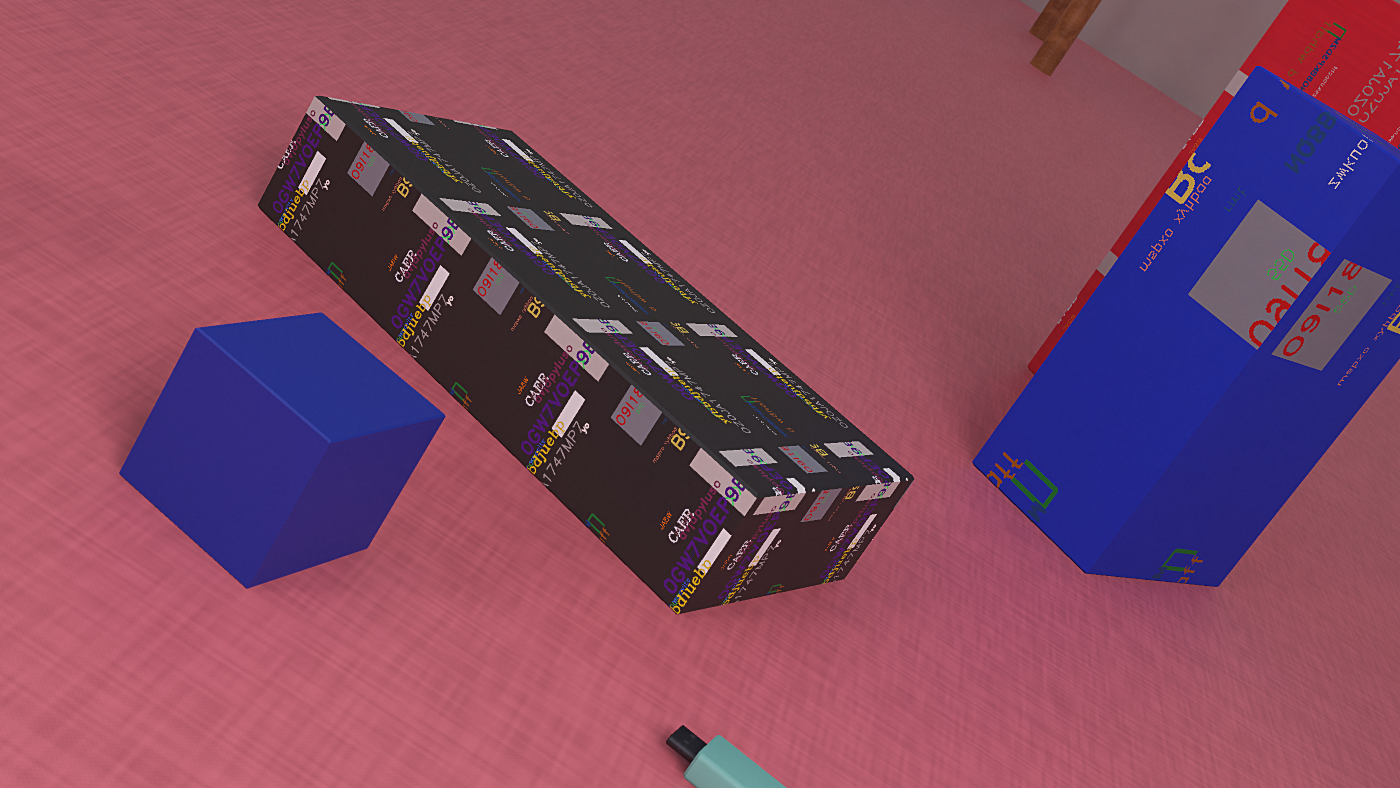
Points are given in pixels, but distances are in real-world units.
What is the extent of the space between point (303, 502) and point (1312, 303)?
380 mm

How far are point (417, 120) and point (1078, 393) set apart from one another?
10.04 inches

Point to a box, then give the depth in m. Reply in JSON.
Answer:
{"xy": [1215, 347], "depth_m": 0.608}

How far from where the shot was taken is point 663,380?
453mm

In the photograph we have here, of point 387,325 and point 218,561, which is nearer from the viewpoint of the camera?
point 218,561

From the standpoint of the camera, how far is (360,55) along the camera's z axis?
681mm

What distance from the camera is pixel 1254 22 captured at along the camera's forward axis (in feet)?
9.169

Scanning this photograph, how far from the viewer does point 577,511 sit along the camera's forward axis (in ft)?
1.476

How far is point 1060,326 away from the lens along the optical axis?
828 mm

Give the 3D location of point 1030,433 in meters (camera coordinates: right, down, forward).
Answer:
(0.117, 0.014, 0.651)

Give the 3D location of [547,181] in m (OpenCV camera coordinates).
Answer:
(-0.045, -0.063, 0.541)

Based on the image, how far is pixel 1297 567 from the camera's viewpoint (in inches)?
31.46

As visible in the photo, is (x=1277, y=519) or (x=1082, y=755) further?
(x=1277, y=519)

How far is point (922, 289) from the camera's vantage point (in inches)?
33.69

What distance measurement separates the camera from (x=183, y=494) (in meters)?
0.350

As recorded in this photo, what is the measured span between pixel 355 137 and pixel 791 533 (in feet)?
0.513

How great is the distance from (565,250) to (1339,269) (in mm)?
264

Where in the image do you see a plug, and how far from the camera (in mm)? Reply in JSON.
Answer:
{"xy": [718, 763], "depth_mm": 373}
